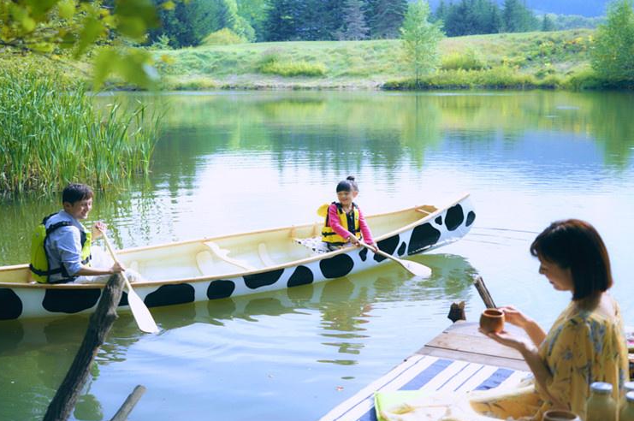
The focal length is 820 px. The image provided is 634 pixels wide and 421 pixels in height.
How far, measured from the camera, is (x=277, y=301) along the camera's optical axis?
7528 mm

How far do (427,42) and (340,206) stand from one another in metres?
47.7

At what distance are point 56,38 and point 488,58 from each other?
58.0 m

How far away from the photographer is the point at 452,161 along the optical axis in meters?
16.2

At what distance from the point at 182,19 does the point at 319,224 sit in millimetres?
59187

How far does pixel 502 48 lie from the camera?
61389 mm

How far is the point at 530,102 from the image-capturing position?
3494 centimetres

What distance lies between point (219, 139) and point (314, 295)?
13.2 metres

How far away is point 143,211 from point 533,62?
49.1 m

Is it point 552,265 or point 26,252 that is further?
point 26,252

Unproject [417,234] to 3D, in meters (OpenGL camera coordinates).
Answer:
(1.04, -0.24, -8.69)

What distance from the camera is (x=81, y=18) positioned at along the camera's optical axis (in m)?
3.84

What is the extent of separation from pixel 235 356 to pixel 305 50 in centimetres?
5755

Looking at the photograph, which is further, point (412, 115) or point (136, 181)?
point (412, 115)

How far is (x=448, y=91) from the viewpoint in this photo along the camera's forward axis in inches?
1828

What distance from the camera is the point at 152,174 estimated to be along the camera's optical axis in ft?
46.8

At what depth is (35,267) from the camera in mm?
6336

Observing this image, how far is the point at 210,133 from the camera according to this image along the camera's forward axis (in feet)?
73.1

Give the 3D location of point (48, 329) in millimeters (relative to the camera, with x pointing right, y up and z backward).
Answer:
(-2195, -975, -6625)

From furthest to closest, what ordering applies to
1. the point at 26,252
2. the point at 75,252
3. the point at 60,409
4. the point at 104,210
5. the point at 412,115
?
the point at 412,115, the point at 104,210, the point at 26,252, the point at 75,252, the point at 60,409

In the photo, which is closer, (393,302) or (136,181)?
(393,302)

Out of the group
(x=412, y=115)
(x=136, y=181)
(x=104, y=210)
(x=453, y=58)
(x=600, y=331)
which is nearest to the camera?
(x=600, y=331)

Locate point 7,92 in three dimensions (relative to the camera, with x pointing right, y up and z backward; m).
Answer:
(-4.17, 1.58, -10.75)
